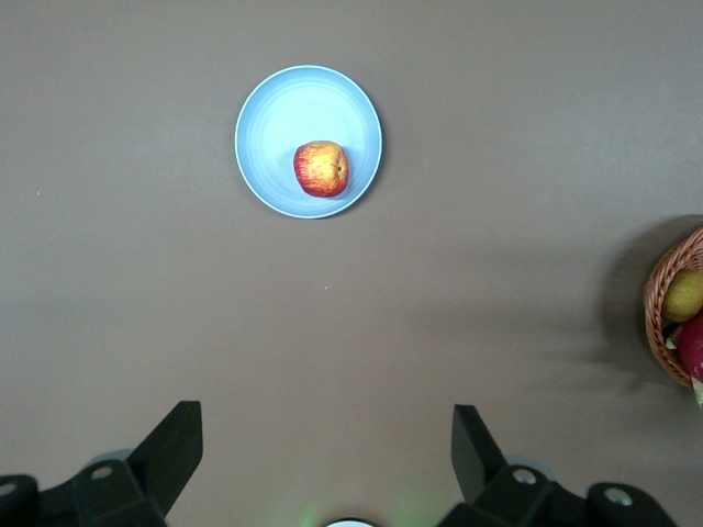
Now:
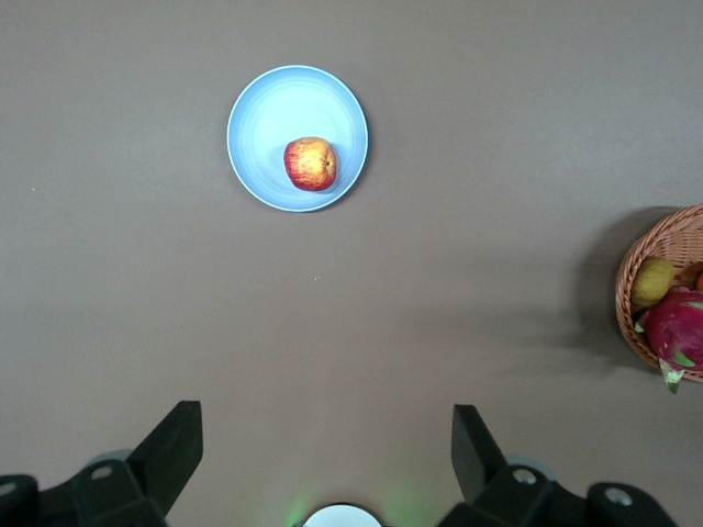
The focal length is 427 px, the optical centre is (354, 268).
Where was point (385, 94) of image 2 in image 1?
[400, 96]
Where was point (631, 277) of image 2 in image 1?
[662, 290]
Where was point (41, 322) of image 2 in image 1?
[47, 328]
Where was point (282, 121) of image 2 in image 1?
[293, 123]
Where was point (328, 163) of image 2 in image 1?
[340, 168]
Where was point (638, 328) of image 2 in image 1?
[670, 345]
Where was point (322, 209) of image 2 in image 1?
[333, 215]
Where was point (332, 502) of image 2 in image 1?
[340, 517]
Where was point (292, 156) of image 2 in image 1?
[302, 161]
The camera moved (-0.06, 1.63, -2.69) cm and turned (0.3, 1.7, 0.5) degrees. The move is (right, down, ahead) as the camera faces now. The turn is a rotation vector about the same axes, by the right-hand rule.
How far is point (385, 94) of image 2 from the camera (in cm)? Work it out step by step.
In image 1: (400, 96)
Lens distortion: small
Without the rotation = (400, 96) rotated by (-0.3, -1.7, -0.5) degrees = (386, 99)
Shift in y = 99 - 94 = 5 px, too small to triangulate
Estimated depth ≈ 60.5 cm
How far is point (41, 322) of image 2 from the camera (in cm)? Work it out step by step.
In image 1: (47, 328)
Lens distortion: small
Without the rotation = (47, 328) rotated by (-0.3, -1.7, -0.5) degrees = (28, 334)
Shift in x = 28 - 41 = -13 px
Pixels from centre = 28 - 354 = -326 px
Depth = (focal length · move right - pixels from centre · move ahead) / shift = (427 · (-0.06) - (-326) · (-2.69)) / (-13) = (-25.62 - 876.94) / (-13) = -902.56 / (-13) = 69.4 cm
